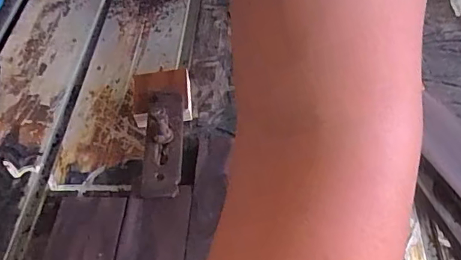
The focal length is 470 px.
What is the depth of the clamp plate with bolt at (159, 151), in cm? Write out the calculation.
Edges: (168, 92), (159, 197)
Physical span ≈ 8.4 cm
Span in pixels = √((168 − 159)² + (197 − 92)²) = 105 px
Distance = focal length × physical span / span in pixels = 470 × 8.4 / 105 = 37.6 cm
